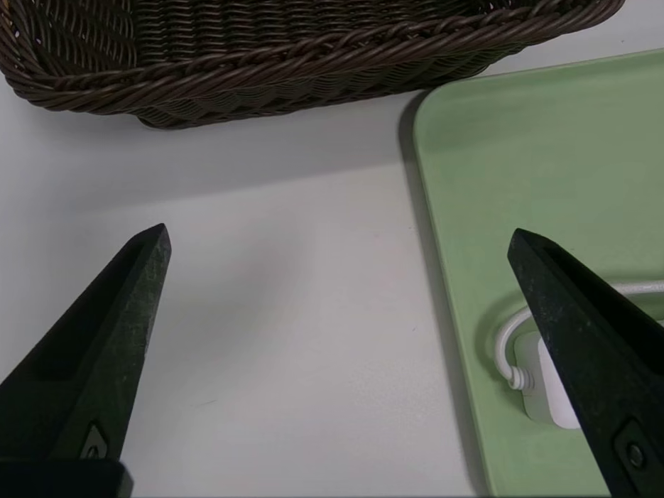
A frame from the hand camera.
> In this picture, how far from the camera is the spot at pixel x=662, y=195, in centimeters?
It's about 29.0 cm away.
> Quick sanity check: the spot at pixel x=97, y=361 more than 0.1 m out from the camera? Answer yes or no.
No
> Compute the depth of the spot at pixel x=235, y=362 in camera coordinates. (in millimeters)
Estimated at 267 mm.
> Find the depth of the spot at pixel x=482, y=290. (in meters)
The camera is 0.275 m from the spot at pixel x=482, y=290.
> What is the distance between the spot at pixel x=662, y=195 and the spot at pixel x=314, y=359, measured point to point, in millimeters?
About 234 mm apart.
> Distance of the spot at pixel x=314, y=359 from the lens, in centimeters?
The depth is 26.7 cm.
